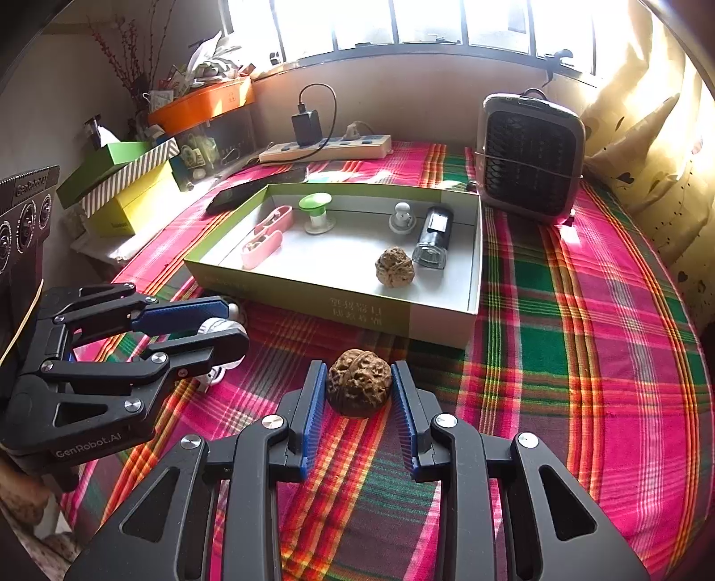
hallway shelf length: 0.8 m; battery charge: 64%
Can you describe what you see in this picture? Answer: Two black grippers with blue pads are at a table with a bright plaid cloth, one holding a walnut in front of an open box of small items, with a window behind.
Where along the depth axis is the green box @ [358, 310], counting from the camera (metres)? Answer: 0.171 m.
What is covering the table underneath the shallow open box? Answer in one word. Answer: Tablecloth
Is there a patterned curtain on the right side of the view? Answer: Yes, there is.
Which is farther out, the orange tray @ [202, 101] or pixel [455, 261]? Answer: The orange tray @ [202, 101].
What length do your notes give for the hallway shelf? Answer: The hallway shelf is listed as 0.8 m long.
Next, the distance between the orange tray @ [202, 101] and pixel [455, 261]. (Unit: metres) Answer: 0.588 m.
